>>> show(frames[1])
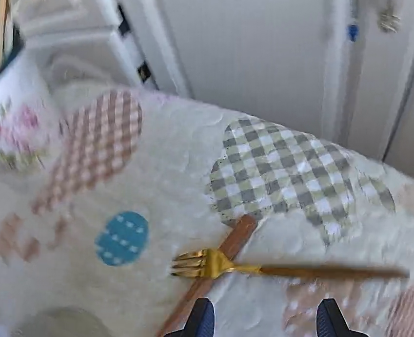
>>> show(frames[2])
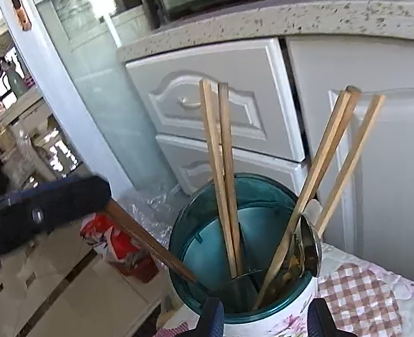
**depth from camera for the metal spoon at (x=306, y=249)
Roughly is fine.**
~19 cm

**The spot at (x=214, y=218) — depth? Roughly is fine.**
~27 cm

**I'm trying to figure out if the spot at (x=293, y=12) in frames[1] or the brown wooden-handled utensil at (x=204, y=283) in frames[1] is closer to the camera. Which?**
The brown wooden-handled utensil at (x=204, y=283) in frames[1]

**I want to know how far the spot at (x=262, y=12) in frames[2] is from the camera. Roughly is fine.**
~36 cm

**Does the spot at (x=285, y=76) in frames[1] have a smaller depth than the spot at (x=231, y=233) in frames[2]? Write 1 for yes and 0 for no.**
0

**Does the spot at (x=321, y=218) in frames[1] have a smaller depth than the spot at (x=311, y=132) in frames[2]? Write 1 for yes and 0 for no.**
1

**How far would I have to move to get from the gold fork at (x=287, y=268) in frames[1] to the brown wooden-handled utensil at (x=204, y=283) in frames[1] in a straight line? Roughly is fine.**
~5 cm

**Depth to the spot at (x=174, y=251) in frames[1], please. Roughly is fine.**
~19 cm

